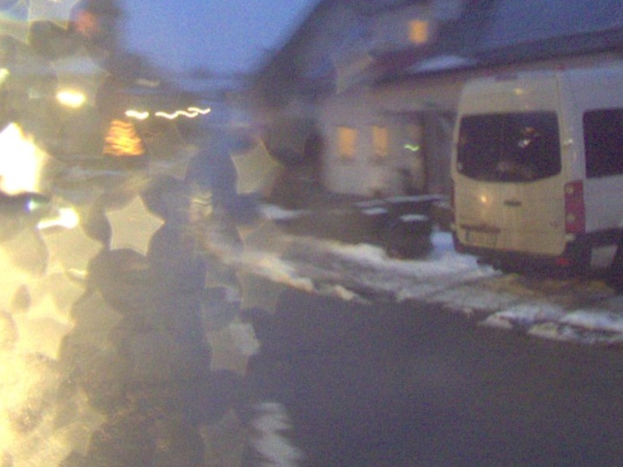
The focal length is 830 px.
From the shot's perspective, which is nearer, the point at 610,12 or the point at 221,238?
the point at 610,12

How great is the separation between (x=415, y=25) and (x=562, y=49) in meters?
7.38

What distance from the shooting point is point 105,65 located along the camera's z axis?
77.7 meters

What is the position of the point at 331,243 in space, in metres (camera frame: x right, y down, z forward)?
(0.35, 0.15, 14.49)

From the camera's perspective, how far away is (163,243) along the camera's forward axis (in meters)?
17.8

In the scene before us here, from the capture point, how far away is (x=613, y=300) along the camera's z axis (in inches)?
374

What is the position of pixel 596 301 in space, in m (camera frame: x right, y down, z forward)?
(3.25, 0.74, 9.60)

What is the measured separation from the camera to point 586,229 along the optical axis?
30.4 ft

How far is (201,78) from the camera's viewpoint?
29.4 metres

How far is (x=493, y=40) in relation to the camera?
1863 cm

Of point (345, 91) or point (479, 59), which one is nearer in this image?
point (479, 59)

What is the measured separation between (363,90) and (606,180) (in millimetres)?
16270

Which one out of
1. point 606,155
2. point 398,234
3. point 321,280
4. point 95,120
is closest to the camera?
point 606,155

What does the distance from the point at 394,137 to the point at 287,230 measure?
5.86 meters

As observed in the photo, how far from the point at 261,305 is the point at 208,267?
16.4 meters

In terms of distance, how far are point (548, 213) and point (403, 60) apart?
13.6 meters

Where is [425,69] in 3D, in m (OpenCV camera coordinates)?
(2.86, -3.99, 20.42)

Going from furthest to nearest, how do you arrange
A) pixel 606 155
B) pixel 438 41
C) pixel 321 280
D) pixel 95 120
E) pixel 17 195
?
pixel 95 120, pixel 17 195, pixel 438 41, pixel 321 280, pixel 606 155

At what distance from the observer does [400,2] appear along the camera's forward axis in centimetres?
2288

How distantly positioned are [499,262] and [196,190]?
20849mm

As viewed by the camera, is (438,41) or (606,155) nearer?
(606,155)

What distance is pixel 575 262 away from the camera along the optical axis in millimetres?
9330

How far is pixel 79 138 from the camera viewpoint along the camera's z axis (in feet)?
256
